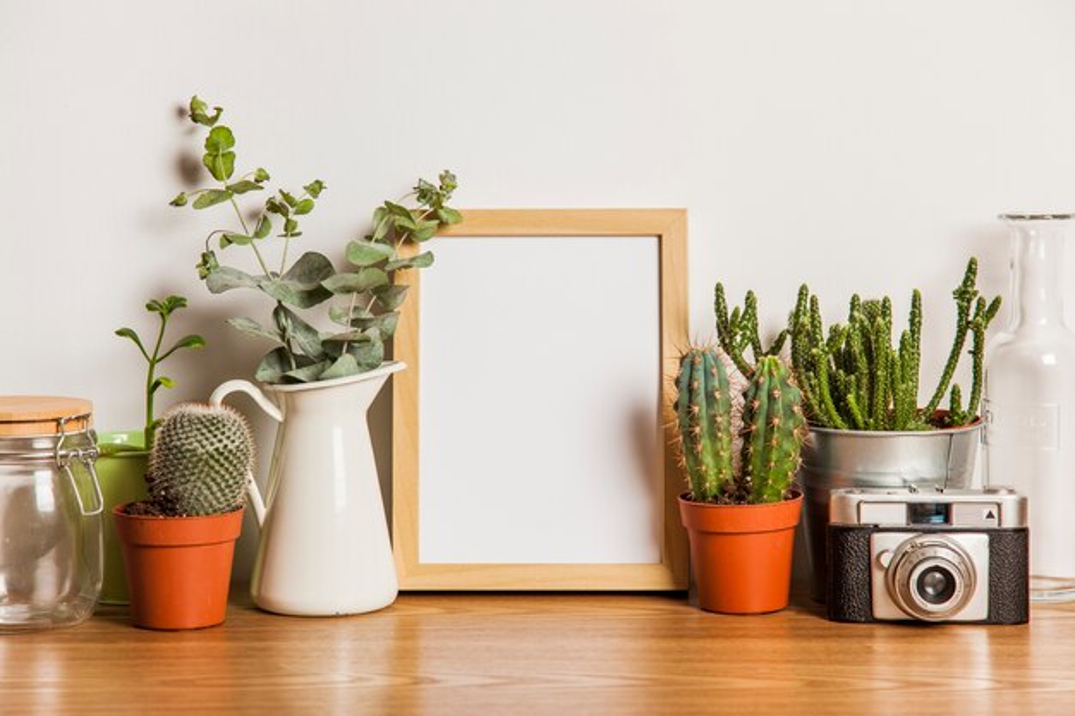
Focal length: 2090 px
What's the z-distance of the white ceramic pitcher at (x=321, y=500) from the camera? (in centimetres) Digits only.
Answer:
130.9
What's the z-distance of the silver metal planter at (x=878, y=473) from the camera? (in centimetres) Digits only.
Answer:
131.3
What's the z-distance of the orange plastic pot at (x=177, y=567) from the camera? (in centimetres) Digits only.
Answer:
126.8
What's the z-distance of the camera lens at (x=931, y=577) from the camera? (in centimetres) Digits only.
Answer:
127.4
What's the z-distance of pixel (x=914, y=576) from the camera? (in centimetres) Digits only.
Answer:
126.3
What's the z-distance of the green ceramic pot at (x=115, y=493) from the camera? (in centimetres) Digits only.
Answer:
133.8
